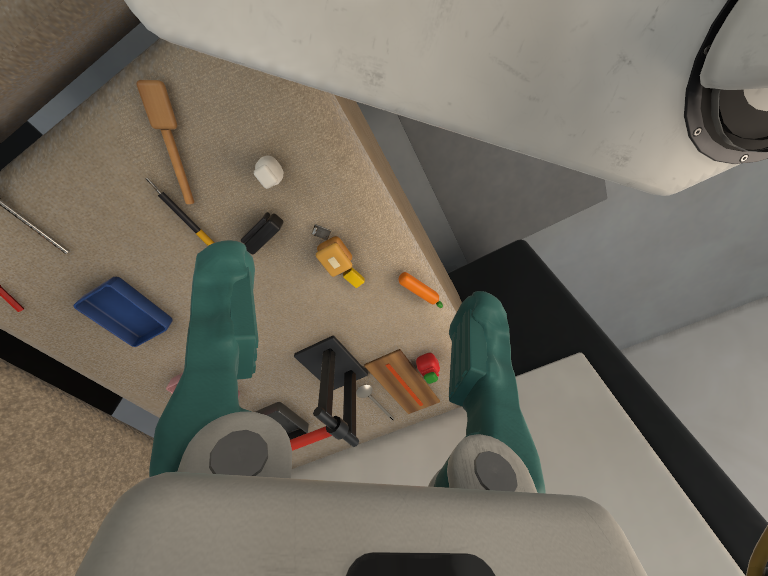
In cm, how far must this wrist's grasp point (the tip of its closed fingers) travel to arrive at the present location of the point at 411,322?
56.4

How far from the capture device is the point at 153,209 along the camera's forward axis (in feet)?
1.659

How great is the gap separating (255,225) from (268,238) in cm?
2.6

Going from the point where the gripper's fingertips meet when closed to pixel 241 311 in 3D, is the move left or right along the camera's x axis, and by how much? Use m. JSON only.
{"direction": "left", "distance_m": 0.028}

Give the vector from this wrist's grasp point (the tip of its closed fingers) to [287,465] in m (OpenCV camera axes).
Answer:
(-0.009, 0.030, -0.063)

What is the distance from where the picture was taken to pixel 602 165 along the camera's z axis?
0.225 m

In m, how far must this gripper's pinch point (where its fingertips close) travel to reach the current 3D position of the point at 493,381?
0.055

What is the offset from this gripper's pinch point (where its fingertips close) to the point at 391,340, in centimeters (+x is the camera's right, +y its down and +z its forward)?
(2.4, 10.9, 58.3)

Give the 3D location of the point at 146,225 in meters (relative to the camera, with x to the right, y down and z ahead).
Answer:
(-0.366, -0.096, 0.520)

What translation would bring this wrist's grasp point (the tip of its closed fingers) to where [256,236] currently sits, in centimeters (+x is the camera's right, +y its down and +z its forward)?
(-18.4, -7.9, 38.7)

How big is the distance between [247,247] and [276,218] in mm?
64

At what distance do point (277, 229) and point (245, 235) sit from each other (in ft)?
0.173

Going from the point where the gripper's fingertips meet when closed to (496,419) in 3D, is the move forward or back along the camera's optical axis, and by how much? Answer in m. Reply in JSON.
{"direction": "back", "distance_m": 0.039}

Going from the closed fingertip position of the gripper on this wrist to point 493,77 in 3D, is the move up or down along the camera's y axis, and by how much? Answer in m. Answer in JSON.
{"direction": "up", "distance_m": 0.120}

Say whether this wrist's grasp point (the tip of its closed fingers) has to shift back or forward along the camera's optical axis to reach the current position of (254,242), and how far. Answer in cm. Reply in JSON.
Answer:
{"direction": "forward", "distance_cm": 39.3}

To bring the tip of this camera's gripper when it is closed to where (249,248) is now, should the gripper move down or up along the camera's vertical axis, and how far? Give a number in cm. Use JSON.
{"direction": "up", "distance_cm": 6.2}

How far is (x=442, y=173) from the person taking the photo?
1288 mm

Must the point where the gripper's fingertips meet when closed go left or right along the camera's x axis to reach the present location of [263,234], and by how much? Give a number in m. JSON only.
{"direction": "left", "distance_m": 0.173}

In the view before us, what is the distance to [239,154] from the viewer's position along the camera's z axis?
469 mm

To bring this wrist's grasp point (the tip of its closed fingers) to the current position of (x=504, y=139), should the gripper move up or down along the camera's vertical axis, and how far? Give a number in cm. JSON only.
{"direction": "up", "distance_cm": 9.4}
